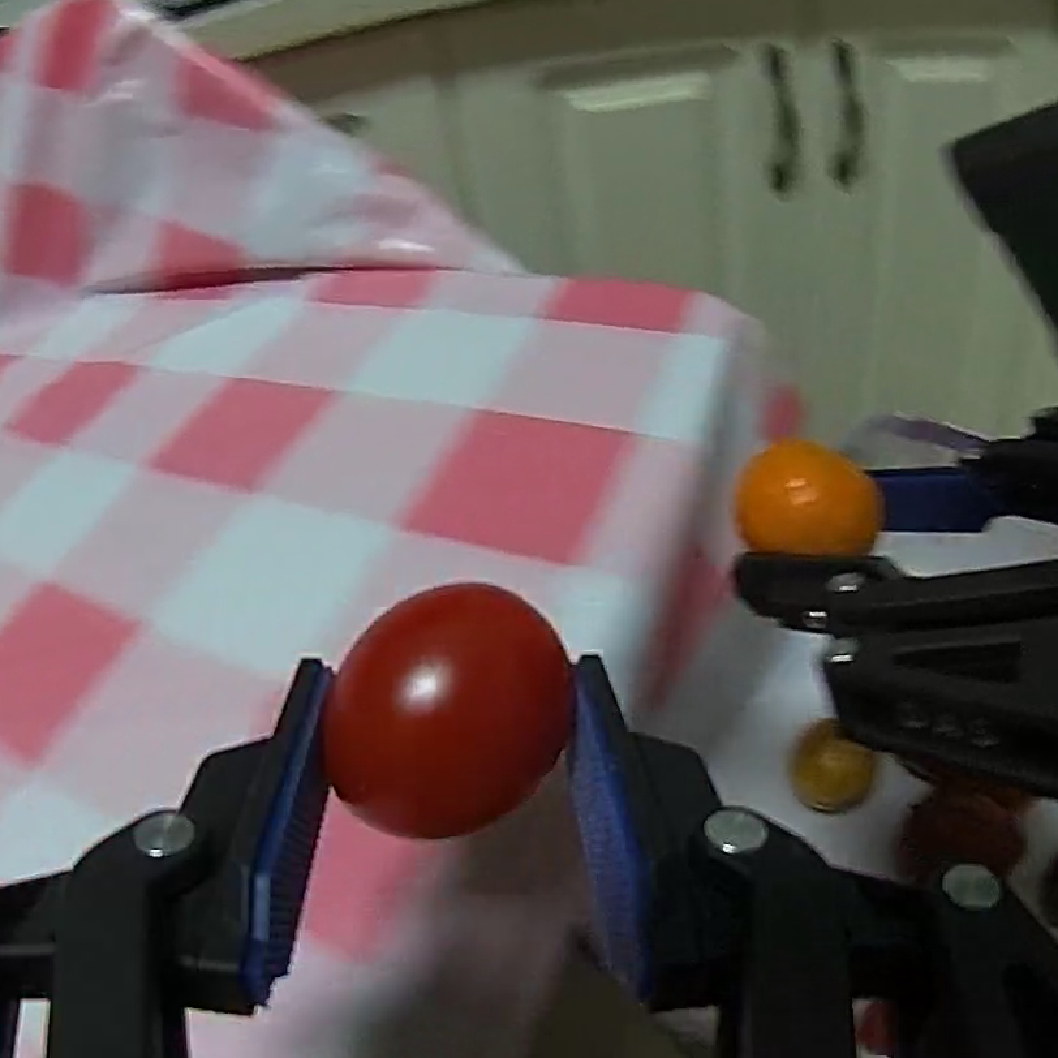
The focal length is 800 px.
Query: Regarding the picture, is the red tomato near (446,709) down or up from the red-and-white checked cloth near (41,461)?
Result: Down
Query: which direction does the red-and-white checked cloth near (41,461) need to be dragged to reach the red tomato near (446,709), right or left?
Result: Right
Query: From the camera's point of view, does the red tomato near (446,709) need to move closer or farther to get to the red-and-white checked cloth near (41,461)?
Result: Farther
